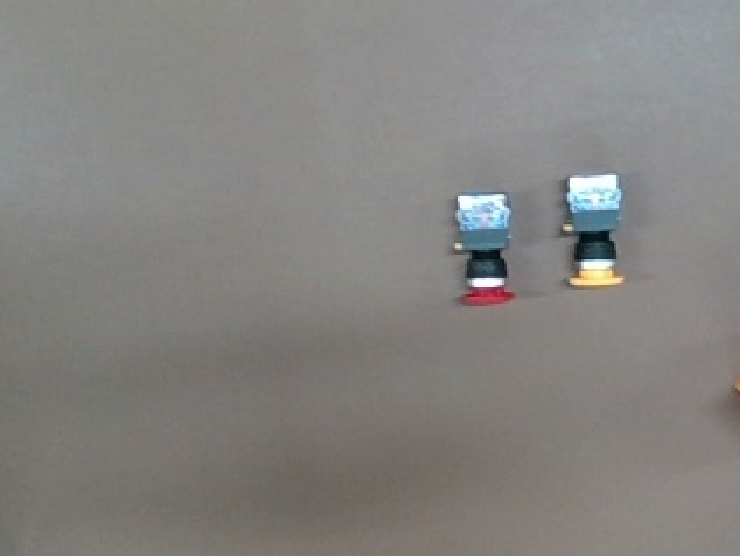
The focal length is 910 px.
I want to know how far the spot at <323, 402> is from the yellow-orange cap located at <594, 230>. Give it in cm. Use a full sentence.
A string stretched from the spot at <323, 402> to the yellow-orange cap located at <594, 230> would measure 24.4 centimeters.
Give me the range from the camera to the yellow-orange cap located at <594, 230>. Give it in cm. Use a full sentence.
The depth of the yellow-orange cap located at <594, 230> is 61.7 centimeters.
How far would I have to move to get from the spot at <367, 426> to the spot at <731, 400> in a straight line in cm? Use a full sentence.
Taking depth into account, the spot at <367, 426> and the spot at <731, 400> are 27.6 centimeters apart.
Guess how far the spot at <626, 269> is from the lens. Give it in cm. Use a full sentence.
The distance between the lens and the spot at <626, 269> is 64.2 centimeters.
how far the spot at <288, 162> from the spot at <561, 379>
Give it in cm. Use a full sentence.
Going straight from the spot at <288, 162> to the spot at <561, 379> covers 25.6 centimeters.
Checking: how far is the spot at <561, 379> from my camera right now in cm? Use a full sentence.
The estimated depth of the spot at <561, 379> from the camera is 66.2 centimeters.
